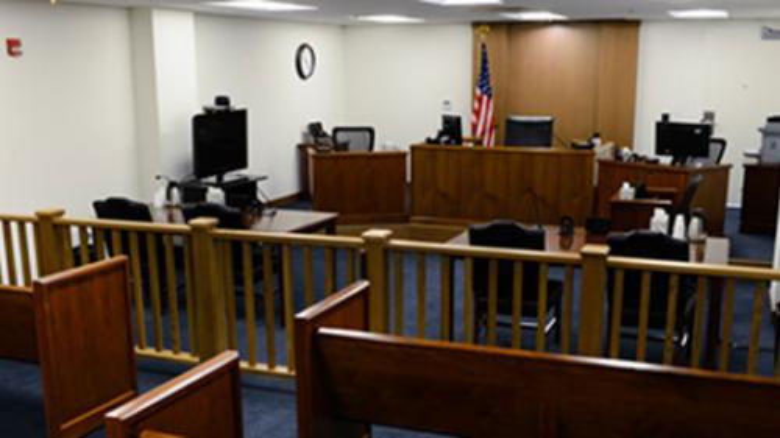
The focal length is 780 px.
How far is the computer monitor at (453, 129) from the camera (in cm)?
866.4
